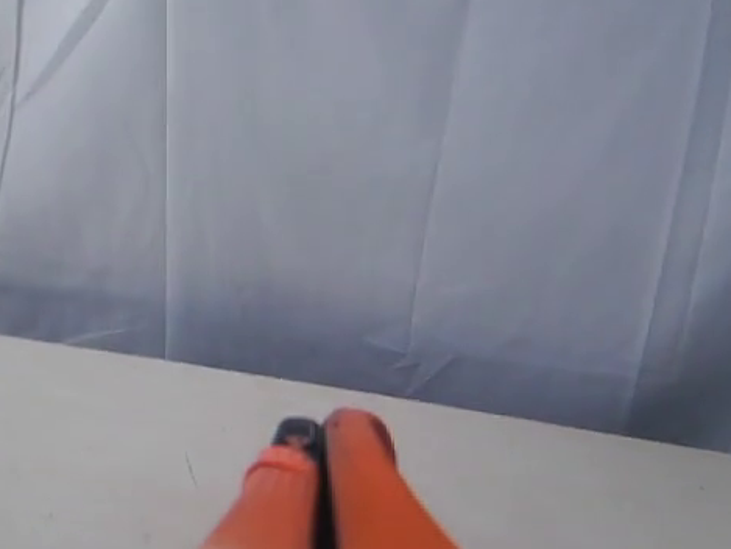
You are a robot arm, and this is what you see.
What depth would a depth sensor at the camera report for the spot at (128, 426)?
About 24.2 inches

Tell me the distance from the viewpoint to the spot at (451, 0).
About 23.8 inches

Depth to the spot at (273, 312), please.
About 29.7 inches

